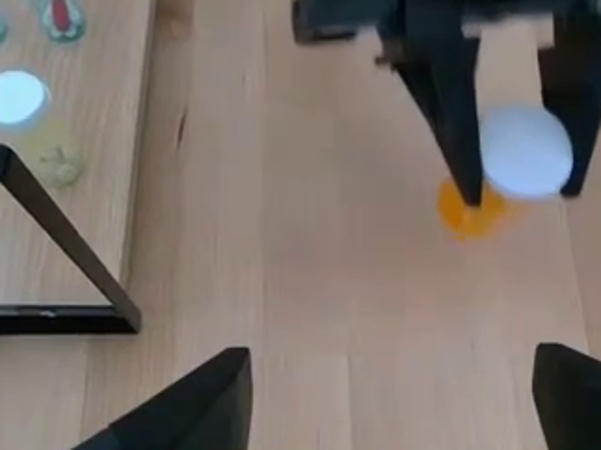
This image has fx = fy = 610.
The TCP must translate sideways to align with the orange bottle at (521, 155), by 0.07 m to the right.
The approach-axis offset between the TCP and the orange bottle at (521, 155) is 0.17 m.
